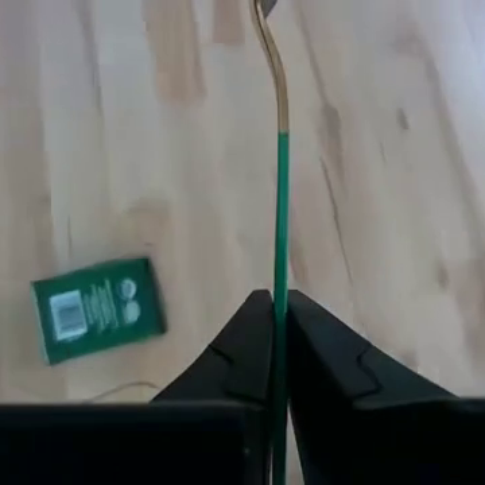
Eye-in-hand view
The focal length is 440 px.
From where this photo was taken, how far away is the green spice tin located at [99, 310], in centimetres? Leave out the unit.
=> 29.5
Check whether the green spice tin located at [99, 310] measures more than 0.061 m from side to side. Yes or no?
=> yes
